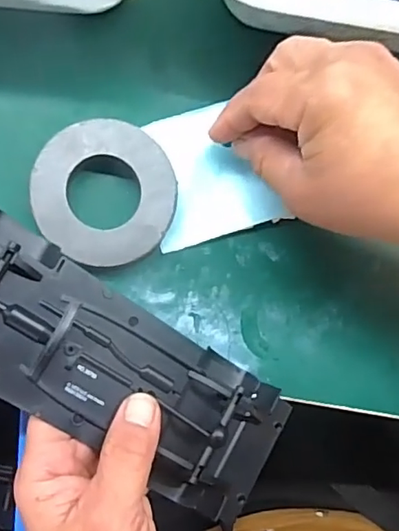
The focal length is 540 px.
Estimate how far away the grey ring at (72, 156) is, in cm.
29.0
